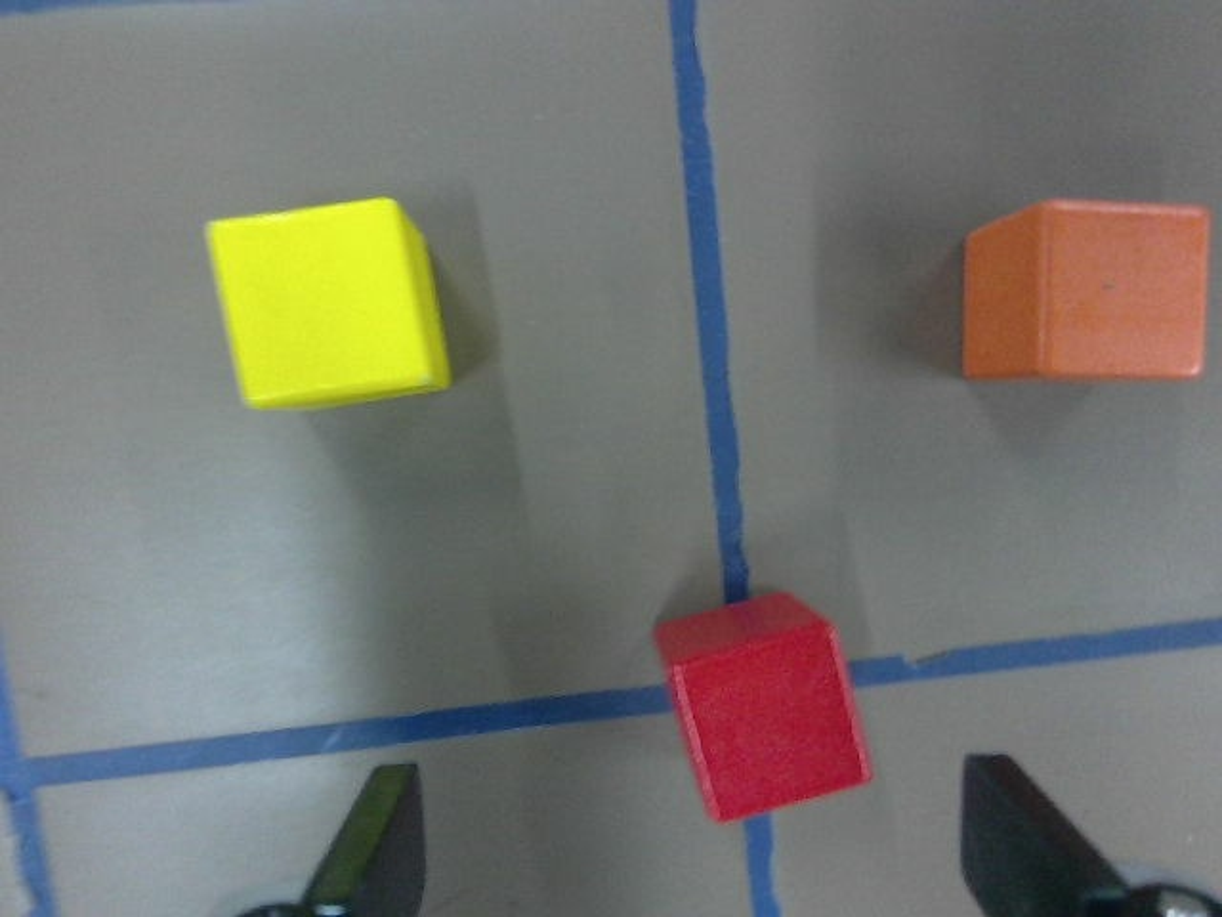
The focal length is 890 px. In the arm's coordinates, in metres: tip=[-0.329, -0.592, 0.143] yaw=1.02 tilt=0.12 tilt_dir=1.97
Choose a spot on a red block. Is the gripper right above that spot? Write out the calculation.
Red block: pixel (757, 673)
Where the gripper would land: (629, 631)
Offset right in the picture ≈ 0.031 m
Offset up in the picture ≈ -0.003 m
Picture right, in the arm's axes = (cos(yaw), sin(yaw)) = (cos(1.02), sin(1.02)) = (0.523, 0.852)
Picture up, in the arm's axes = (-sin(yaw), cos(yaw)) = (-0.852, 0.523)
Move = offset right × picture right + offset up × picture up = 0.031 × (0.523, 0.852) + (-0.003) × (-0.852, 0.523) = (0.019, 0.025) m
Goal = tip + move = (-0.329, -0.592) + (0.019, 0.025) = (-0.310, -0.567) m
Length of the move = √(0.019² + 0.025²) = 0.031 m
Lined up (within 0.02 m)? 0.031 ≥ 0.02, so no
